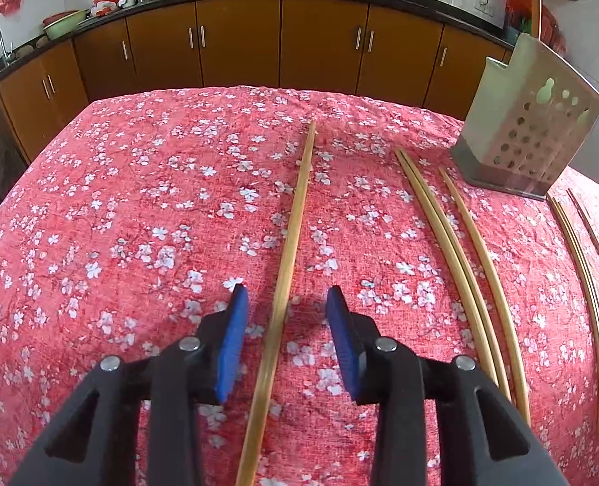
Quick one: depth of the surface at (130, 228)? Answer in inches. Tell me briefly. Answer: Estimated at 5.9 in.
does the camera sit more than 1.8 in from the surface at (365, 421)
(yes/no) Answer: Yes
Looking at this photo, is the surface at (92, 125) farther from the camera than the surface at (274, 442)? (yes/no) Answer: Yes
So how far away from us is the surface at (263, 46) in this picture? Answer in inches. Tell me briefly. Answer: Roughly 38.6 in.
